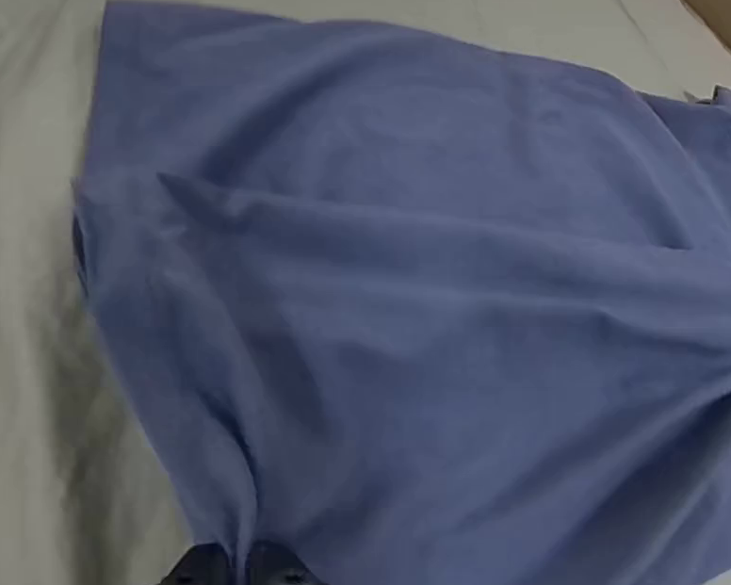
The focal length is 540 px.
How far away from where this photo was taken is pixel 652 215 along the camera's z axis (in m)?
0.290

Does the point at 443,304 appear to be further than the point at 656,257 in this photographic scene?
No

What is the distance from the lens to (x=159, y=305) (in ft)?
0.529

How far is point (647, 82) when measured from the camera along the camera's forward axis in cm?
42.3

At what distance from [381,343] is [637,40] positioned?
507 mm

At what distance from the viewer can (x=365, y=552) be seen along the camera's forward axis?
0.483 ft

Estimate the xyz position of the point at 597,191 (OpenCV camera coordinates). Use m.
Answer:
(0.131, -0.056, 0.284)

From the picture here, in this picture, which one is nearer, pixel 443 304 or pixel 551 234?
pixel 443 304

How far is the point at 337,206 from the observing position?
0.665 ft

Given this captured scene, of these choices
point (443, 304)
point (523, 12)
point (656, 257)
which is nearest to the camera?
point (443, 304)

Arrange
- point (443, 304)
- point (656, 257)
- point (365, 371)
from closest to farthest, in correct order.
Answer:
point (365, 371) < point (443, 304) < point (656, 257)

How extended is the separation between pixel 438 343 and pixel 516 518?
66 millimetres

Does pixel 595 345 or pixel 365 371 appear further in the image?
pixel 595 345

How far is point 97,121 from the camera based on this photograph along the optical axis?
0.202 metres

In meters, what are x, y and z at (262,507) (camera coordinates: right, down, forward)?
(-0.028, 0.062, 0.143)

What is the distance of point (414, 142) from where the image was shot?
252 millimetres

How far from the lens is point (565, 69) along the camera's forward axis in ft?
1.109

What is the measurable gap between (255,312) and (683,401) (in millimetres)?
192

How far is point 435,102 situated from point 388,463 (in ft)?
0.634

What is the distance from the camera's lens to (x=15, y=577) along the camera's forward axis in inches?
4.35

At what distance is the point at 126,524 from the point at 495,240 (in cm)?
17.0

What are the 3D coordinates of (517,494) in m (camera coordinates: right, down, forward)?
(0.055, 0.067, 0.174)
